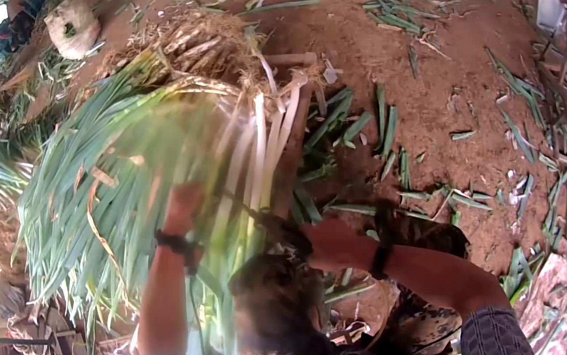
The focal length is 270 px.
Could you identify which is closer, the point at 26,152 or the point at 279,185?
the point at 279,185

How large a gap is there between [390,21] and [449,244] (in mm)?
1140

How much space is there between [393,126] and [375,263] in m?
0.694

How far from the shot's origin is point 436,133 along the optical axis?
0.898 metres

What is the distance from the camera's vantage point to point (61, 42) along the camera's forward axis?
1.499m

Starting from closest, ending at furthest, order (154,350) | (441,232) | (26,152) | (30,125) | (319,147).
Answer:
1. (154,350)
2. (441,232)
3. (319,147)
4. (26,152)
5. (30,125)

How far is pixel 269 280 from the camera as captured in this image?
42.6 centimetres

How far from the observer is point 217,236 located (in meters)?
0.581

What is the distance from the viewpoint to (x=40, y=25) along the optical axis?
217.6cm

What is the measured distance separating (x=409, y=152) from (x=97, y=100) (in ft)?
3.323

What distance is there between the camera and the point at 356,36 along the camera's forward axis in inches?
43.54

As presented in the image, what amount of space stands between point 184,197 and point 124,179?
0.188 m

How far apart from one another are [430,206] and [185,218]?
30.72 inches

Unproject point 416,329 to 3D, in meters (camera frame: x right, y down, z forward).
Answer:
(0.252, 0.270, 0.390)

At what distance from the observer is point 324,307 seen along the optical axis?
787mm

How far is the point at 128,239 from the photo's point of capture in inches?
21.53

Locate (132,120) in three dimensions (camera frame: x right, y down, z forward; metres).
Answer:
(-0.373, -0.144, 0.588)

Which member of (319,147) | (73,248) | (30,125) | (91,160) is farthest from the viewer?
(30,125)

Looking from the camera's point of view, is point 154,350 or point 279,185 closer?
point 154,350

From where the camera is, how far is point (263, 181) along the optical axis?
2.003 feet

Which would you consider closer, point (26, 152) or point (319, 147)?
point (319, 147)

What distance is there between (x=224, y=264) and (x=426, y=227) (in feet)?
1.468

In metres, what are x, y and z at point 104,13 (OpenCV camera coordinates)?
(-1.673, -1.618, 1.844)
